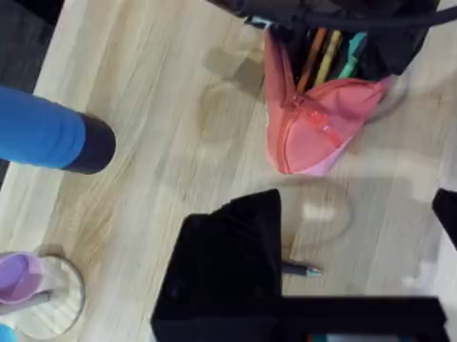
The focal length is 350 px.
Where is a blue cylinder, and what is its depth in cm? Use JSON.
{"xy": [35, 133], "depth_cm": 34.3}
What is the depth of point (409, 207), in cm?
39.3
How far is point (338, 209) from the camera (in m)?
0.405
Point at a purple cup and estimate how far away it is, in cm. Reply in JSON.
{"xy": [11, 271], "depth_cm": 38.9}
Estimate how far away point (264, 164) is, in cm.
42.5
